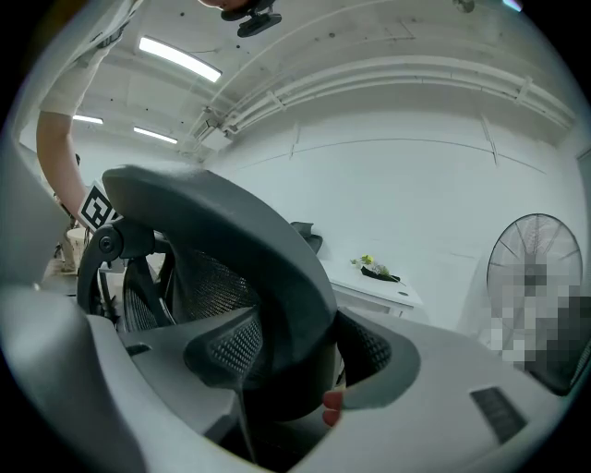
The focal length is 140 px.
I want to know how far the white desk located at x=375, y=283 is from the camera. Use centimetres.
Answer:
93.9 centimetres
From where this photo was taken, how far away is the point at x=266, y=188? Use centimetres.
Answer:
222.4 centimetres
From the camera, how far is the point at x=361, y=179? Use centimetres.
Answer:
140.0 centimetres
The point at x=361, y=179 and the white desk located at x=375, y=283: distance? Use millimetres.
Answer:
1092 millimetres
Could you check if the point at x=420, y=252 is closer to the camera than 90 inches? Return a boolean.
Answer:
true
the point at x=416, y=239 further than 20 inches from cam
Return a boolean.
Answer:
true
